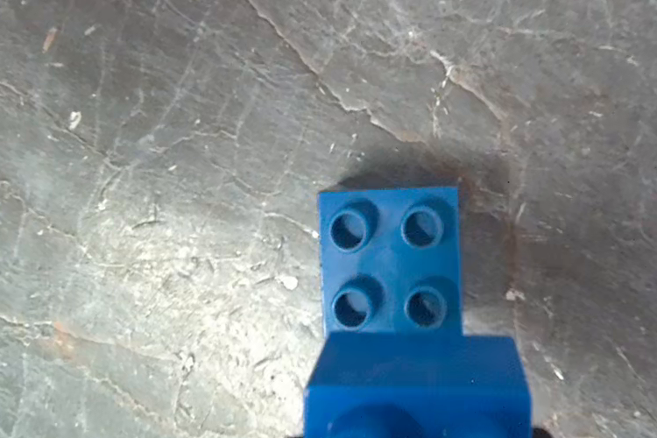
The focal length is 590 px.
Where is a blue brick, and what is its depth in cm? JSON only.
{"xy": [390, 230], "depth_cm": 12.9}
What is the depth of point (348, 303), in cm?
12.9
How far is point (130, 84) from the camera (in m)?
0.157
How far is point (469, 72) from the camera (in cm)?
14.7
